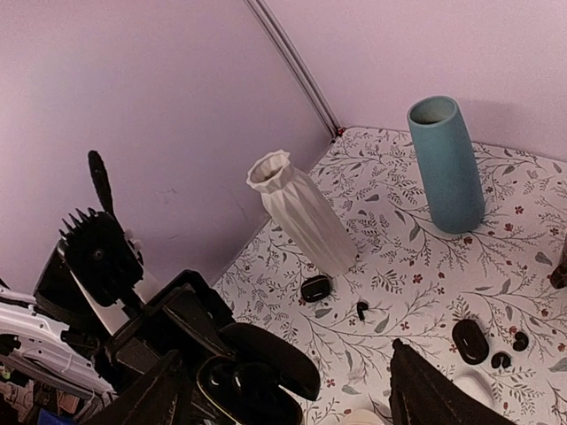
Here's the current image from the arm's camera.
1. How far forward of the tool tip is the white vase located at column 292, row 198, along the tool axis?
12.2 in
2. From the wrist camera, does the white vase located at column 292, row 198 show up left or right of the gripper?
right
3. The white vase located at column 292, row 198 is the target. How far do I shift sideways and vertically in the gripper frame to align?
right 0.4 in, down 2.8 in
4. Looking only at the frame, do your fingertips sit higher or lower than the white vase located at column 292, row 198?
lower
